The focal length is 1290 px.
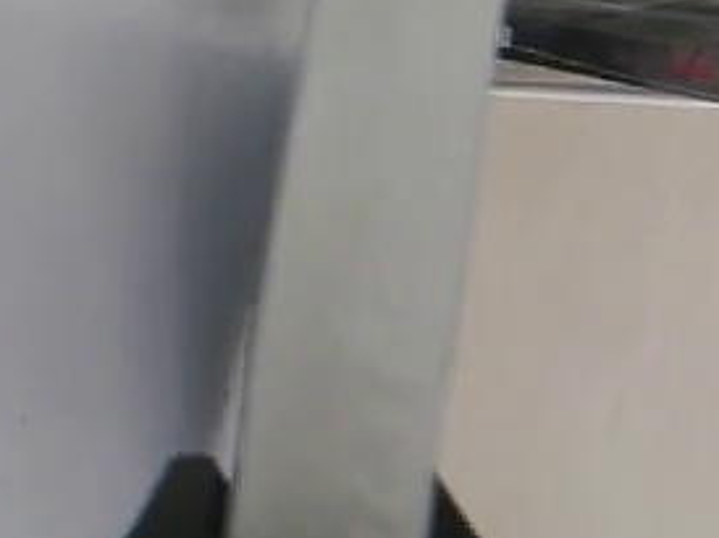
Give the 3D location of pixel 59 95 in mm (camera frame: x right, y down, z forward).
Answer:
(-57, -33, 243)

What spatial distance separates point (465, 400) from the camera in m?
0.344

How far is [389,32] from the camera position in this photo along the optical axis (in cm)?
8.0

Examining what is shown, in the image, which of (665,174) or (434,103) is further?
(665,174)

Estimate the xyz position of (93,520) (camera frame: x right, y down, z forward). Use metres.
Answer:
(-0.053, 0.050, 0.260)

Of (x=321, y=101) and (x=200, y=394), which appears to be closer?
(x=321, y=101)

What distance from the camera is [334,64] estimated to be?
79mm

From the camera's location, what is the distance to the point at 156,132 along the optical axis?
260mm

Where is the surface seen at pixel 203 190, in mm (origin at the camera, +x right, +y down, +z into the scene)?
(-33, -17, 270)

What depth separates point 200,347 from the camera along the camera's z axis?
275 mm

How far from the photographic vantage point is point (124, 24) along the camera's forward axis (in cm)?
25.1

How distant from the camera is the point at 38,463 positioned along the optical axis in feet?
0.818

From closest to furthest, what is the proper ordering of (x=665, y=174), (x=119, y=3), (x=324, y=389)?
(x=324, y=389) → (x=119, y=3) → (x=665, y=174)

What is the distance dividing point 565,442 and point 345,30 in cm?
31.2

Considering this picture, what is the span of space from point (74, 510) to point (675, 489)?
0.752 feet

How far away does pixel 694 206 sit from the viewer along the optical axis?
1.365 ft

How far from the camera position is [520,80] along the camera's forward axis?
347 millimetres

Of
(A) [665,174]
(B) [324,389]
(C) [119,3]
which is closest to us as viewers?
(B) [324,389]

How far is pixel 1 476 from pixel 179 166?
0.071 m

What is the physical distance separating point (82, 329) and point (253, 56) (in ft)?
0.228

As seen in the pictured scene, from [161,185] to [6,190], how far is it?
3.6 centimetres
